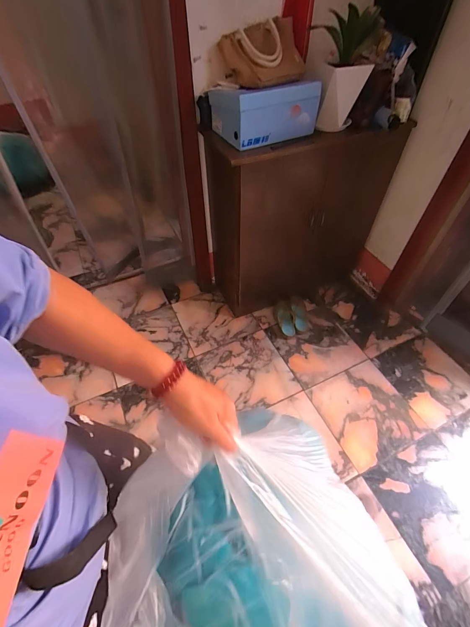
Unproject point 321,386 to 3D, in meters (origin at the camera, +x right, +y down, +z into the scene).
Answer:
(0.413, 0.349, 1.428)

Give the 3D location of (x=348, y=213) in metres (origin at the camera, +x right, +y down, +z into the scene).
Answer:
(0.549, -0.484, 1.442)

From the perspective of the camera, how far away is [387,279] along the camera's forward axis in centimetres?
164.5

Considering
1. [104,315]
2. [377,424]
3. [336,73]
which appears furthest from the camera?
[377,424]

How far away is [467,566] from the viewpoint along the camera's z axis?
1.01 meters

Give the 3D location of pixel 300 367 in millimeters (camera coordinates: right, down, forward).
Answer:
(326, 267, 1486)

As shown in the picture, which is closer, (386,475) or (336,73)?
(336,73)

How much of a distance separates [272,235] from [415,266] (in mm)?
781

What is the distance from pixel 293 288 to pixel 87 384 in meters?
1.18

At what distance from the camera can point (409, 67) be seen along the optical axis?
1131 mm

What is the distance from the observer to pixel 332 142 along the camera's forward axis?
1.14 meters

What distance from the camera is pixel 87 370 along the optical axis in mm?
1487

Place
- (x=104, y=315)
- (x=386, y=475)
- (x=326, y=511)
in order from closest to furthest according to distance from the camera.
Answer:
(x=104, y=315) < (x=326, y=511) < (x=386, y=475)

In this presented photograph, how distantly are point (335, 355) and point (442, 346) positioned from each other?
567 mm

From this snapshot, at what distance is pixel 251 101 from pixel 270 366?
1.08 metres

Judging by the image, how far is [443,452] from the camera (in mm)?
1254

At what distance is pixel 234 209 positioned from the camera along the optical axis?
1354 mm

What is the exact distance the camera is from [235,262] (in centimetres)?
161.1

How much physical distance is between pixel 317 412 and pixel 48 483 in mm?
1257

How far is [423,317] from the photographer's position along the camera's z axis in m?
1.60

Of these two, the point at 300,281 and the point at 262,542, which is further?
the point at 300,281

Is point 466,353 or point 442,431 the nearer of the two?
point 442,431

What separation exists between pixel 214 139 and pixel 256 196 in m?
0.26
